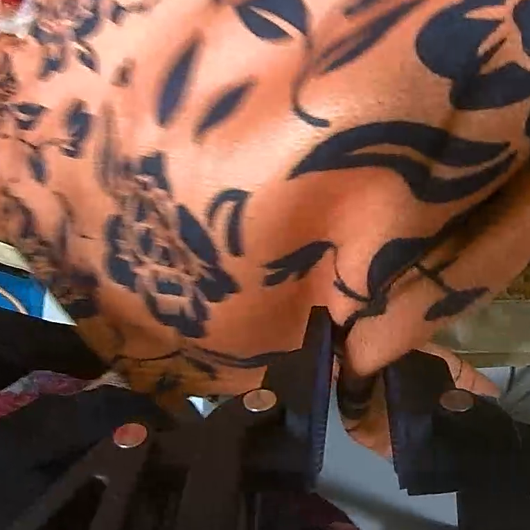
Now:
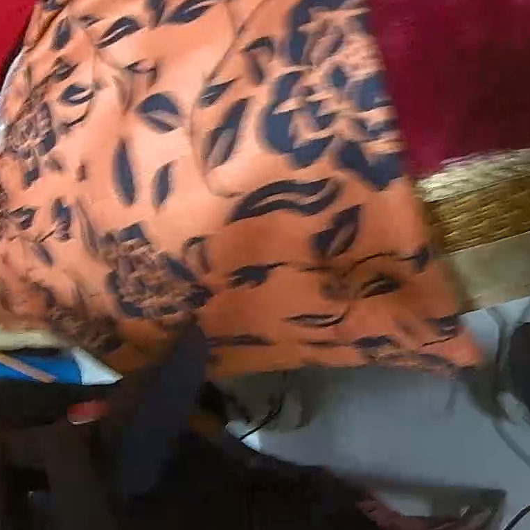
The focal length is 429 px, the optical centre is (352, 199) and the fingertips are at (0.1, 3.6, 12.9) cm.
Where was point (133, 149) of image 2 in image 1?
[201, 57]
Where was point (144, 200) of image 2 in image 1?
[183, 124]
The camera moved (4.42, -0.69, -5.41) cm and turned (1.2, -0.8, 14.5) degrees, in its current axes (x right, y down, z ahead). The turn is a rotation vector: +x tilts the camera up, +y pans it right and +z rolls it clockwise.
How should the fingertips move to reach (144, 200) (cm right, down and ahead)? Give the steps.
Match in image 1: (183, 124)
Lens distortion: too large to triangulate
Depth ≈ 17.6 cm
Right of the camera ≈ -9.3 cm
Down from the camera ≈ 0.0 cm
From the fingertips = (right, down, depth) - fingertips = (-9.3, 0.0, 17.6) - (0.1, 3.6, 12.9) = (-9.4, -3.6, 4.7) cm
Between the fingers? no
